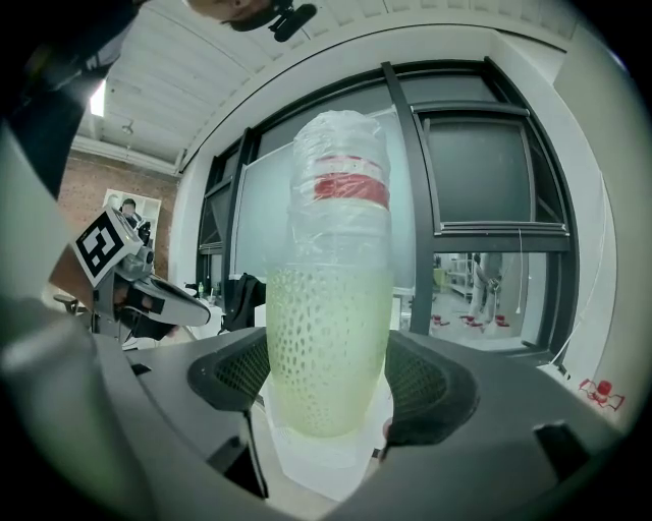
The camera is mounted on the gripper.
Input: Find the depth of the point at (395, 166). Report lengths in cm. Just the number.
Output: 78.6
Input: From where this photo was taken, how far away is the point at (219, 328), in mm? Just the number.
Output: 1065
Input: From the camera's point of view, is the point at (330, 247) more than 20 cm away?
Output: yes
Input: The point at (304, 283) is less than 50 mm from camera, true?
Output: no
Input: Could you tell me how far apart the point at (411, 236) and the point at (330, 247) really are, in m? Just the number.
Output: 0.633
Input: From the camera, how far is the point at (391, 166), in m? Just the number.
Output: 0.798
